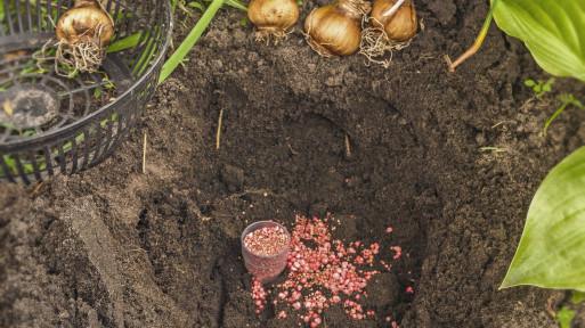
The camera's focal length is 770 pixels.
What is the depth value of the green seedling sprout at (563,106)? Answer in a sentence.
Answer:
From where the picture was taken, the green seedling sprout at (563,106) is about 24.2 inches away.
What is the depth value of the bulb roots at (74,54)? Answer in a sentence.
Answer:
From where the picture was taken, the bulb roots at (74,54) is about 21.9 inches away.
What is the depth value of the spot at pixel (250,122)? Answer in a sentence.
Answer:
From where the picture was taken, the spot at pixel (250,122) is about 26.1 inches away.
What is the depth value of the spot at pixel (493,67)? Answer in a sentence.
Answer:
From where the picture was taken, the spot at pixel (493,67) is about 24.8 inches away.
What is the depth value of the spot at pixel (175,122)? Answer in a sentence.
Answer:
From where the picture was taken, the spot at pixel (175,122) is about 25.2 inches away.
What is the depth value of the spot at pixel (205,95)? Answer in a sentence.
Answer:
From where the picture was taken, the spot at pixel (205,95) is about 25.8 inches away.
